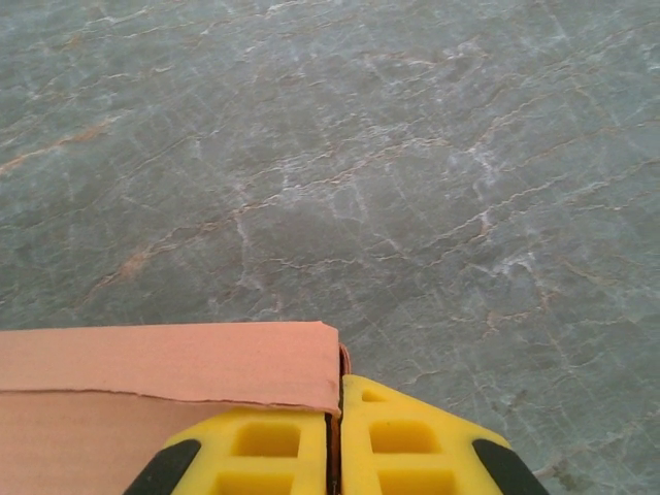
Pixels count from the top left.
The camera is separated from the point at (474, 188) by 23.4 centimeters.
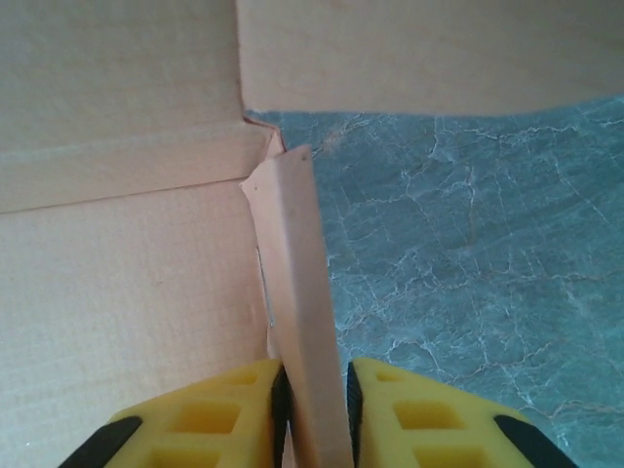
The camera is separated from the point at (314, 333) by 6.3 centimeters.
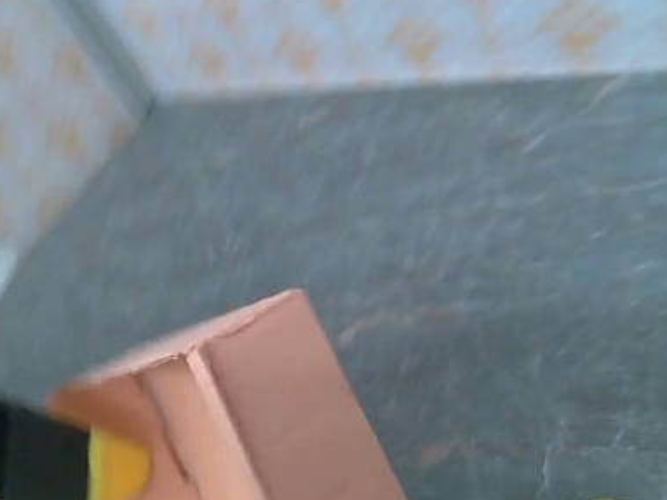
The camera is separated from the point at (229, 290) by 54.6 centimeters.
